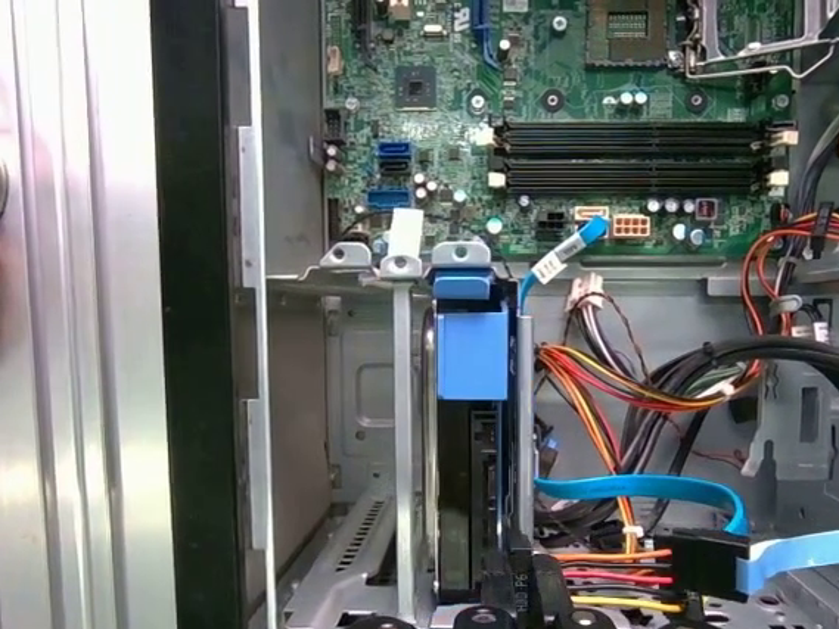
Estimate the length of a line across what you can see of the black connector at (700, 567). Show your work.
Real size ≈ 1.4 cm
Edges: (699, 592), (704, 529)
Size in the image = √((704 - 699)² + (592 - 529)²) = 63 px
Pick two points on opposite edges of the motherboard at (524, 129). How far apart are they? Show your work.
Real size ≈ 23.3 cm
Edges: (325, 129), (780, 129)
Size in the image = 780 - 325 = 455 px
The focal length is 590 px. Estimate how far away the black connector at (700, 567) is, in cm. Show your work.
Distance = focal length · real size / size in the image = 590 · 1.4 / 63 = 13.1 cm
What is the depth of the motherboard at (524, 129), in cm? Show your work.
Distance = focal length · real size / size in the image = 590 · 23.3 / 455 = 30.2 cm
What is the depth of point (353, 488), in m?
0.34
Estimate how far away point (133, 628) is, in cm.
35.1
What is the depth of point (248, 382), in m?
0.17
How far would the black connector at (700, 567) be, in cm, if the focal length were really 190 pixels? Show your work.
Distance = focal length · real size / size in the image = 190 · 1.4 / 63 = 4.2 cm
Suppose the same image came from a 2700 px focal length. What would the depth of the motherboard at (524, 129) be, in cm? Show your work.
Distance = focal length · real size / size in the image = 2700 · 23.3 / 455 = 138.3 cm
